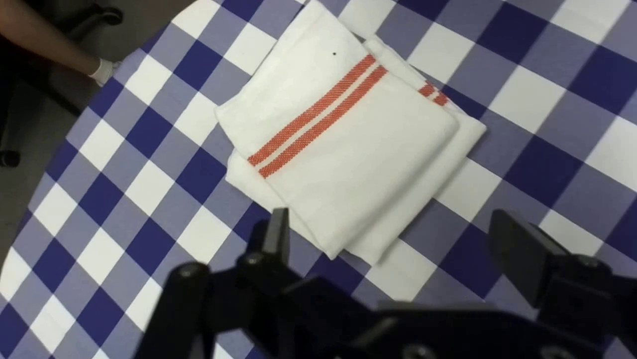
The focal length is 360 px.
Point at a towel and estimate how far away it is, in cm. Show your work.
Location: (337, 132)
Edges: (257, 71), (398, 193)
Apparent size = sqrt((398 - 257)**2 + (193 - 71)**2) = 186 px
Actual size ~ 18.2 cm
Depth = focal length * actual size / apparent size = 360 * 18.2 / 186 = 35.2 cm
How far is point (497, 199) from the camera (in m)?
0.295
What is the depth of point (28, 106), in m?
1.436
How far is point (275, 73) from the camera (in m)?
0.358
